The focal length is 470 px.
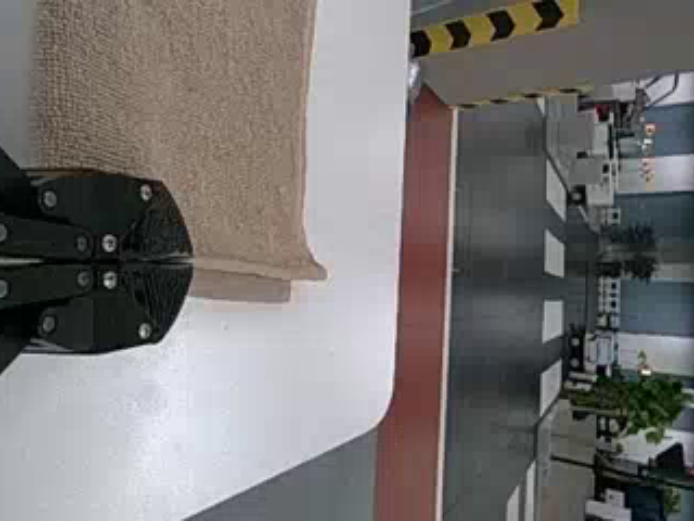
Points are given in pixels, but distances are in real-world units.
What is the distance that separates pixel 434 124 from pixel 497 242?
5.499 ft

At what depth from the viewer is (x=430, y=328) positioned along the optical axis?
9.292 ft

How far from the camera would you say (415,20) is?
218.6 cm

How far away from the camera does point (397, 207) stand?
1.447 feet

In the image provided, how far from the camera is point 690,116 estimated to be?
35.540 feet

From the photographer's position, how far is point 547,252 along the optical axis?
6.329 m

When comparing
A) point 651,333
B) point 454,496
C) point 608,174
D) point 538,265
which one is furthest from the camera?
point 651,333

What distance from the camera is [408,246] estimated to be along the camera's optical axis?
8.317ft

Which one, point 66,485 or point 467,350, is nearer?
point 66,485

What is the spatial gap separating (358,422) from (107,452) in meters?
0.220

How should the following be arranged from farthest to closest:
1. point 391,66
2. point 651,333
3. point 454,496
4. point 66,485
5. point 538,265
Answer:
point 651,333 > point 538,265 > point 454,496 > point 391,66 > point 66,485

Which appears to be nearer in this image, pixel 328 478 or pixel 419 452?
pixel 328 478

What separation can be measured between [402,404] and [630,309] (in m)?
11.948

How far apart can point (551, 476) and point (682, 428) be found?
7049 mm

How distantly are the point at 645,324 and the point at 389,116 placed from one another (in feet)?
45.823

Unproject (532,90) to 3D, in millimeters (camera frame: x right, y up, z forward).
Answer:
(1009, 928, 2542)

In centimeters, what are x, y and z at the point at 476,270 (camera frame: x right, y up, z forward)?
(98.7, -7.4, 360.4)

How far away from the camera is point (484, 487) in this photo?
3867 millimetres

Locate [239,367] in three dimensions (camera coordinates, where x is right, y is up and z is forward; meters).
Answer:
(-0.063, -0.063, 0.278)

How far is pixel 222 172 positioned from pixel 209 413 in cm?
13.2

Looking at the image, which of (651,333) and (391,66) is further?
(651,333)

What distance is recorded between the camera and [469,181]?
3.426 metres

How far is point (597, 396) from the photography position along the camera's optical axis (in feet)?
25.236
